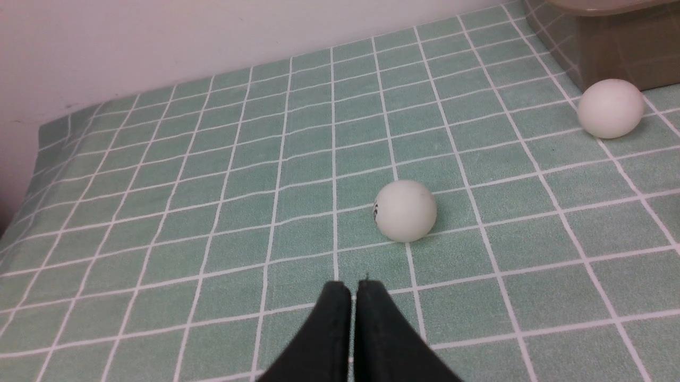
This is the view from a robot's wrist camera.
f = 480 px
Does a 9 cm opening suffice to grasp the logo-marked ball across its width? (yes/no)
yes

Kindly provide the distance between the logo-marked ball seen at [404, 210] and the box seen at [610, 58]. (in centimetres) Leave out the unit.
18.2

